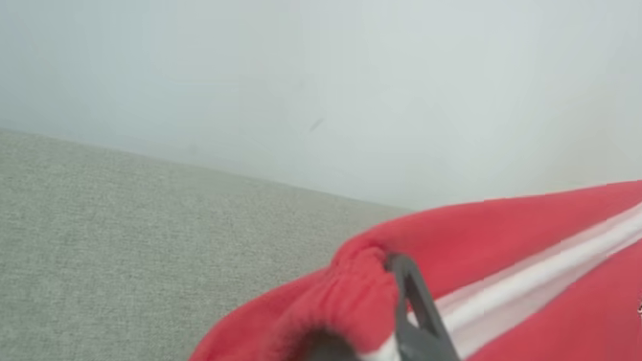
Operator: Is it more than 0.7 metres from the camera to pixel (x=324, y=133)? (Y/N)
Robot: N
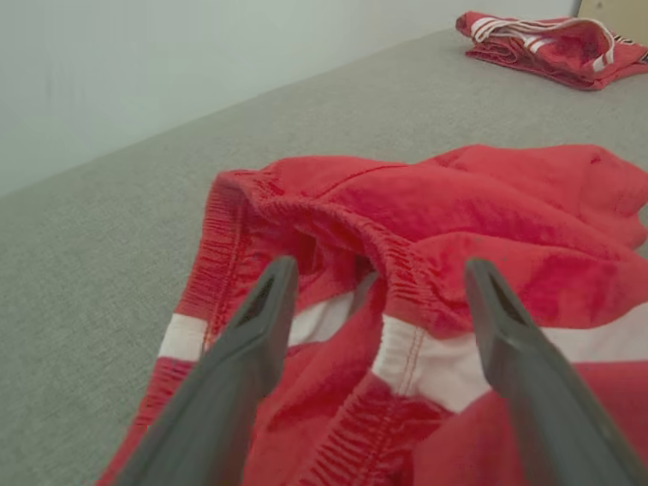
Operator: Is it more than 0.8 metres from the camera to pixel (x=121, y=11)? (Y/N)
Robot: N
